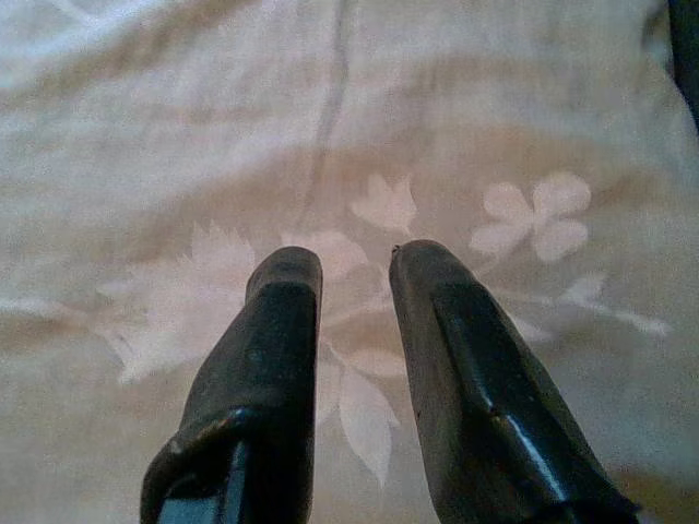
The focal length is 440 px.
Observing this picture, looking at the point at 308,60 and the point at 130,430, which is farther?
the point at 308,60

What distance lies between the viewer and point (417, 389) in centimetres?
8.1

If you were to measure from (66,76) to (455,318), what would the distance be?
0.212 metres

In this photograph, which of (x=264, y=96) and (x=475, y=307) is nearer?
(x=475, y=307)

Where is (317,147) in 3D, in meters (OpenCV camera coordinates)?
(-0.012, -0.049, 0.192)

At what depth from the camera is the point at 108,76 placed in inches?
7.64

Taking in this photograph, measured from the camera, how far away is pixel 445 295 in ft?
0.233

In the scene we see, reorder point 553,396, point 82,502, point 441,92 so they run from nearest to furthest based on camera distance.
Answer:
point 553,396 → point 82,502 → point 441,92

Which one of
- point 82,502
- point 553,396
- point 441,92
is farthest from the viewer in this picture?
point 441,92

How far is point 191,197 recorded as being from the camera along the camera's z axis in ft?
0.609

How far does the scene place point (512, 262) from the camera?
0.563ft

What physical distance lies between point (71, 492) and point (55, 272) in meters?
0.082

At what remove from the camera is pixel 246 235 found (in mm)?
185

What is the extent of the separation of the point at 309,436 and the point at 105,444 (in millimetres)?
137

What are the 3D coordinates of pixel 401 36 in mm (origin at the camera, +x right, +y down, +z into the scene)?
(27, -105, 206)

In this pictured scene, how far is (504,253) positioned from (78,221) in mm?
172

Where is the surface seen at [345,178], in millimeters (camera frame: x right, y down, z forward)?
(0, -35, 191)

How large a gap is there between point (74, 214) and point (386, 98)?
0.462 ft

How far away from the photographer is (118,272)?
18.0 cm

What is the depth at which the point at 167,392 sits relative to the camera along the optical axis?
16.6cm

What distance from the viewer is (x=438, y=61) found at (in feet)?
0.654

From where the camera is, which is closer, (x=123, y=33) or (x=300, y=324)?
(x=300, y=324)

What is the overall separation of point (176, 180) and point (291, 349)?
147mm
